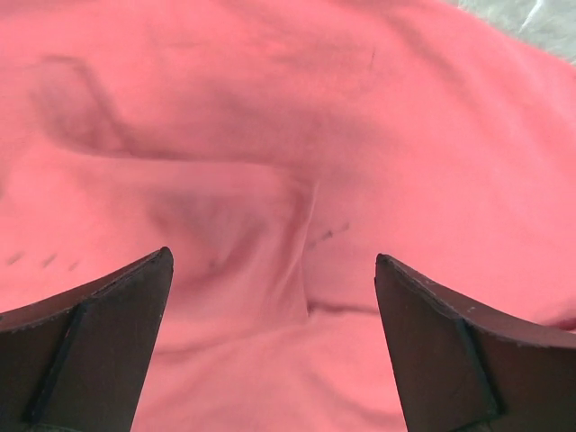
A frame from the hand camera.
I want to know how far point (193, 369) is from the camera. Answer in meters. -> 0.246 m
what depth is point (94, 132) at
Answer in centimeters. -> 18.9 cm
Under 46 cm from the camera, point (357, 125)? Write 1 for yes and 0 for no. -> 1
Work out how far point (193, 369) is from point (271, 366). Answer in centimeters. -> 5.8 cm
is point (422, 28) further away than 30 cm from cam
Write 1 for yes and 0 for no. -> 0
